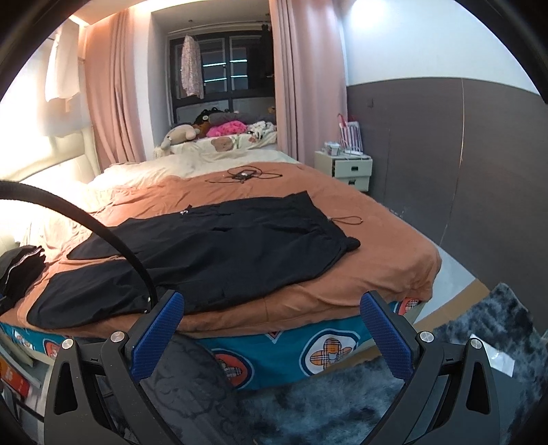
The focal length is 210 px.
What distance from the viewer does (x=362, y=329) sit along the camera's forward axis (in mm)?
426

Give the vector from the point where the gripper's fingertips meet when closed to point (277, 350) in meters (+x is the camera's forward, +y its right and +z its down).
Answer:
(0.272, 0.013, 0.216)

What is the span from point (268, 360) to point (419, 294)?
0.42 m

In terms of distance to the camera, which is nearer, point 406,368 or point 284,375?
point 406,368

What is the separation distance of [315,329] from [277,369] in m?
0.14

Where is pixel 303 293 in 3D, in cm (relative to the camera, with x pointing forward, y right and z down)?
(36.0, 5.6, 11.1)

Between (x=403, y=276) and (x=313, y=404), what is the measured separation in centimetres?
43.4

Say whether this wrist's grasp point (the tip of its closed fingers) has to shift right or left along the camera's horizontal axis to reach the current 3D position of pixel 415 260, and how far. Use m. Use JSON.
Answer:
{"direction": "right", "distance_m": 0.338}

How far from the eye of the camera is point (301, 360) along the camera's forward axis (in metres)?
0.42

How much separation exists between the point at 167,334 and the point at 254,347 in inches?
14.15

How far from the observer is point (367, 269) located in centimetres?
38.8

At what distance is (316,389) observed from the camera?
0.50 m

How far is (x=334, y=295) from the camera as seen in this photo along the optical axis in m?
0.37

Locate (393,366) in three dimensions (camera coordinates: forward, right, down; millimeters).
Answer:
(63, 49, 55)

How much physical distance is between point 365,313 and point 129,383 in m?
0.11

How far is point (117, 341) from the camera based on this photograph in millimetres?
59

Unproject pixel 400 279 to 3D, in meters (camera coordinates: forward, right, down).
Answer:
(0.414, 0.291, 0.114)

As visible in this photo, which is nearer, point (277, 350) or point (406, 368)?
point (406, 368)

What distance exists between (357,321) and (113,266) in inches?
20.41

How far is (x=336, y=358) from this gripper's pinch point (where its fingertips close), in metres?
0.44

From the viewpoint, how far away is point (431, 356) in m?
0.05

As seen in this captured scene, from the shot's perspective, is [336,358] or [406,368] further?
[336,358]

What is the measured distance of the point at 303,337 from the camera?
40.4 cm

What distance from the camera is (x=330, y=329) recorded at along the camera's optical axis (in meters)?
0.41

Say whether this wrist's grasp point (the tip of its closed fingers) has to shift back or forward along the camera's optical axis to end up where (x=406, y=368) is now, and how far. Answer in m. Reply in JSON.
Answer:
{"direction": "back", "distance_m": 0.075}
